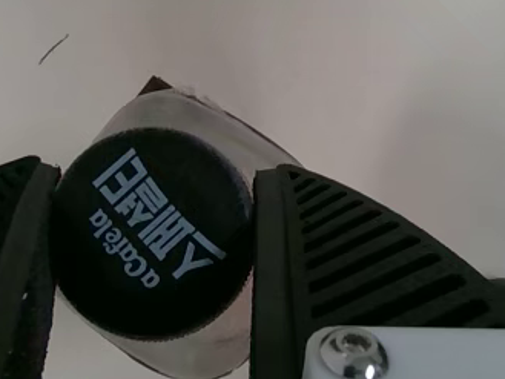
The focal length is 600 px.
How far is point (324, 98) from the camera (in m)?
0.32
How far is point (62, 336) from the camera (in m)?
0.30
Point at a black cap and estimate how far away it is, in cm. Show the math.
Pixel: (149, 223)
Opposite edges: (151, 129), (151, 338)
Apparent size = 338 − 129 = 209 px
Actual size ≈ 3.9 cm
Distance from the camera = focal length × actual size / apparent size = 600 × 3.9 / 209 = 11.2 cm
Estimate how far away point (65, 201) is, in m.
0.11
